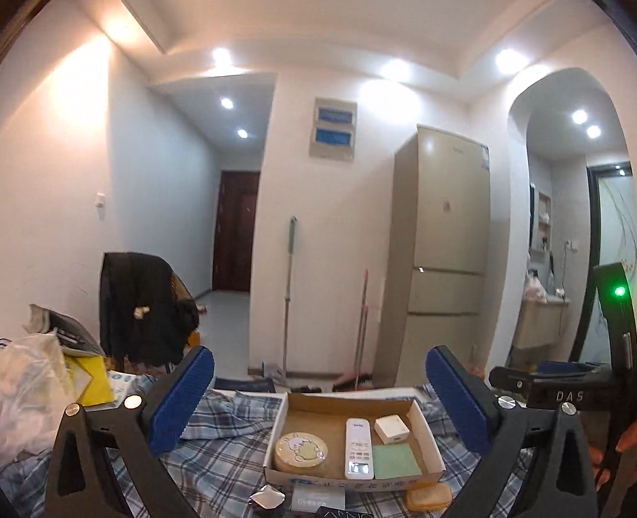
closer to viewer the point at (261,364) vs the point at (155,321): the point at (155,321)
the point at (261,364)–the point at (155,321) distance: 2.9 ft
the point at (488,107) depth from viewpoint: 4.8 ft
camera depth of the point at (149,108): 5.6 ft
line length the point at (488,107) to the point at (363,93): 3.5 ft
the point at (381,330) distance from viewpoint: 5.7 ft
